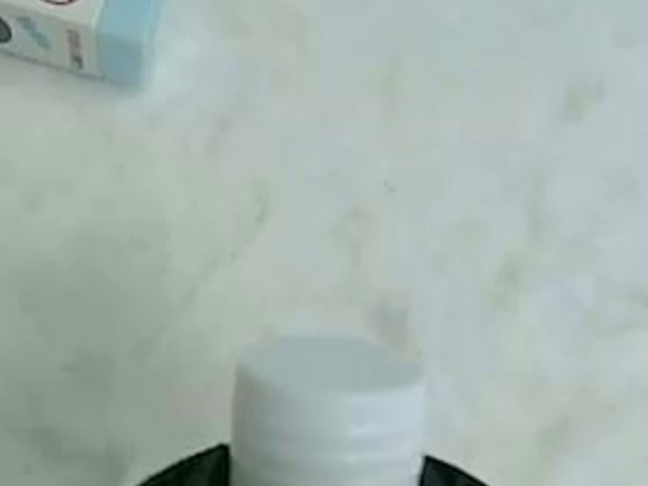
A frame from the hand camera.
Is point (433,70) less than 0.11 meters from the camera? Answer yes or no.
no
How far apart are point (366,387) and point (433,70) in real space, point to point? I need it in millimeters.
130
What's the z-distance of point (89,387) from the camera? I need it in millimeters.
195
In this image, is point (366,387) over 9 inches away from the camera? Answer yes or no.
no
